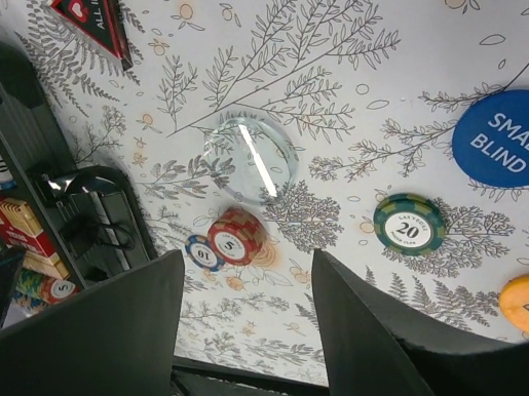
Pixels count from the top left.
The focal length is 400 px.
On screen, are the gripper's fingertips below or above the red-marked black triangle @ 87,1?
In the frame, the gripper's fingertips are below the red-marked black triangle @ 87,1.
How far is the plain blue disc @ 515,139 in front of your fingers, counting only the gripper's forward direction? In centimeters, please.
That'd be 6 cm.
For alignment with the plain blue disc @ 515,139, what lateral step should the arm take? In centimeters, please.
I'd say 12 cm right.
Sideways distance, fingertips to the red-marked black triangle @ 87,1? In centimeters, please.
That's 10 cm left.
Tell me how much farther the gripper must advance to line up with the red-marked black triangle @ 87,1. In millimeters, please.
173 mm.
